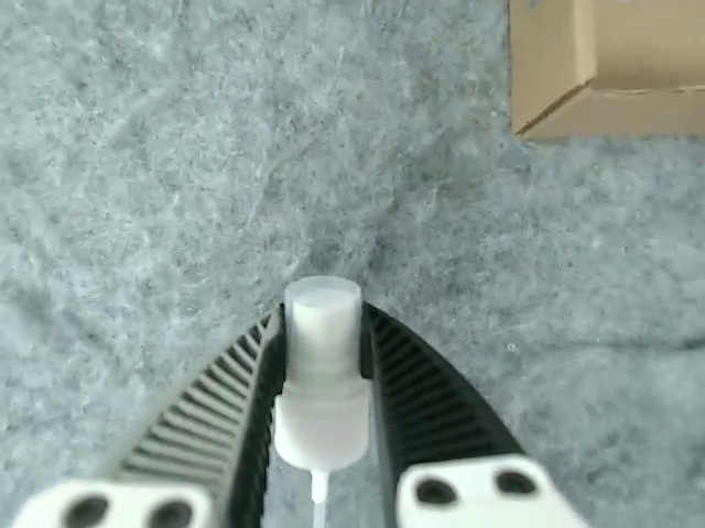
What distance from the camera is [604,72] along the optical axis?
0.562ft

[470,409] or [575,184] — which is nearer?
[470,409]

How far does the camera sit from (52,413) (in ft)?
0.568

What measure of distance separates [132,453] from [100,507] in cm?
1.2

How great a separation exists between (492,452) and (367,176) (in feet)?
0.362

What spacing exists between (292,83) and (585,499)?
174 millimetres

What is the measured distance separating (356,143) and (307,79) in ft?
0.092

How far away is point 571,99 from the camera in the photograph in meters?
0.132

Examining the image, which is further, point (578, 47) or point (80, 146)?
point (80, 146)

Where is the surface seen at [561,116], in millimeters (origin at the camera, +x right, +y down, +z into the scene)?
(61, -45, 145)

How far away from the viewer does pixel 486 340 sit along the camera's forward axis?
170 mm

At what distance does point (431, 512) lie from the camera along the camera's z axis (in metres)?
0.070

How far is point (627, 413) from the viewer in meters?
0.168

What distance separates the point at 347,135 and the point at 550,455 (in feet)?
0.424

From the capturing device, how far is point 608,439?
0.553 ft

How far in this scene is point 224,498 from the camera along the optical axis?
2.92 inches

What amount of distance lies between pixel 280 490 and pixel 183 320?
6.7 centimetres

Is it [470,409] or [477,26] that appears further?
[477,26]

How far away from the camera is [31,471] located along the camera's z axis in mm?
173

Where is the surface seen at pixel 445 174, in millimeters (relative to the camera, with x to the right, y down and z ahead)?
(32, -33, 171)

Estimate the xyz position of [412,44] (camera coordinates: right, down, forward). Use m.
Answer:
(0.021, -0.078, 0.173)
